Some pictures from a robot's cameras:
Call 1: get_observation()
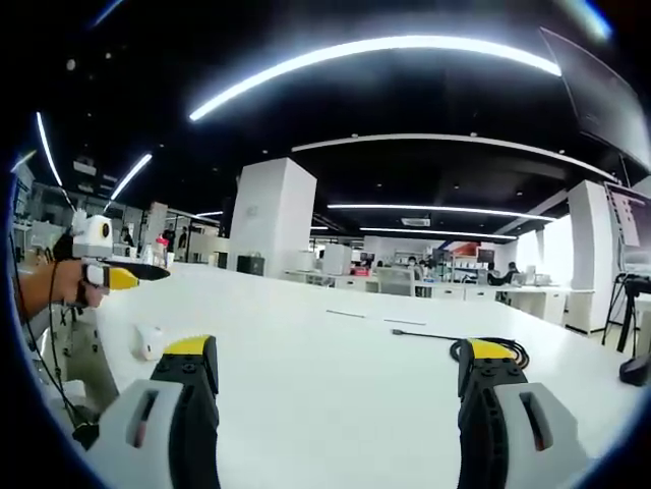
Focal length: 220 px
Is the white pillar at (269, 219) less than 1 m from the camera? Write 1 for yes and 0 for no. 0
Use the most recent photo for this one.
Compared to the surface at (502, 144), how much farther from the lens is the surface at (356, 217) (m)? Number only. 3.38
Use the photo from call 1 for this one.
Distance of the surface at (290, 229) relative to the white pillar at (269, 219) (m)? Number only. 0.41
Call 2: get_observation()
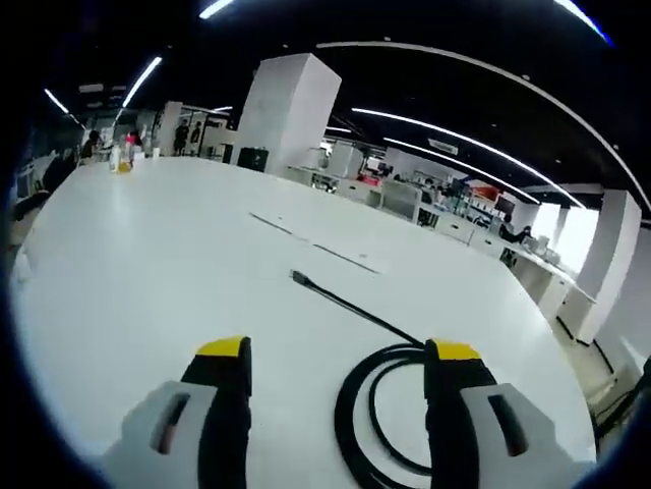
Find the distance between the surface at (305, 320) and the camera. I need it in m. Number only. 0.21
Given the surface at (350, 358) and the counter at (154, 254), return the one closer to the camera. surface at (350, 358)
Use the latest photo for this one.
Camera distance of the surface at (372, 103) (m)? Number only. 4.07
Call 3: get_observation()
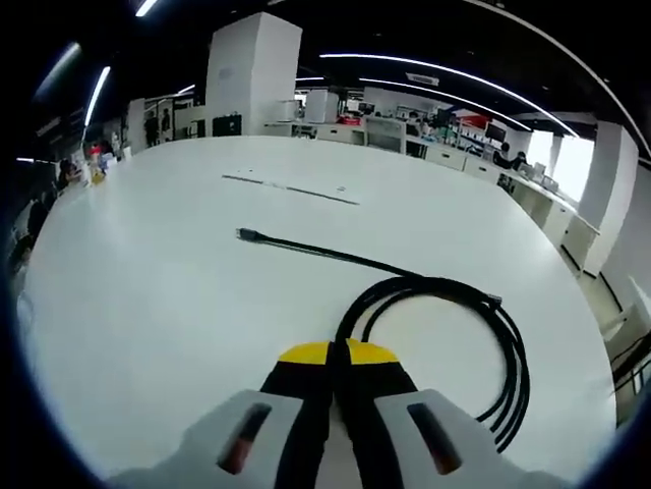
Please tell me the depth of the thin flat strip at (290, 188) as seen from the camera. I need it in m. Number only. 0.36
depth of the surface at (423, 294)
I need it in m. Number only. 0.18
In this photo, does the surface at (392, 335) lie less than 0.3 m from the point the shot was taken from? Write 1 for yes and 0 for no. 1
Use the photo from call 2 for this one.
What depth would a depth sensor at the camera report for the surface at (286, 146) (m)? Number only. 2.81
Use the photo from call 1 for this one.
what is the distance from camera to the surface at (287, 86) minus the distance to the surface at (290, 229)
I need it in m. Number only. -1.55
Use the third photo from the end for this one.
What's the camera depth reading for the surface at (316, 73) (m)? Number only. 1.79
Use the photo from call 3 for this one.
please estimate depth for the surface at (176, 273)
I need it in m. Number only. 0.17
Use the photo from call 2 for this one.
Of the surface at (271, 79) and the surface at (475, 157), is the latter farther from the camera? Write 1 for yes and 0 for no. 1
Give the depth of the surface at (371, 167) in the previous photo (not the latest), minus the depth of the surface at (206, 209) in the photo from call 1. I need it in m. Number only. -0.86
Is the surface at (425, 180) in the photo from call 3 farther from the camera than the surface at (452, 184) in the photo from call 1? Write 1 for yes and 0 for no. 0
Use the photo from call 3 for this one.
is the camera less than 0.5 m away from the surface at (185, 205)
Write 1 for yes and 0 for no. 1
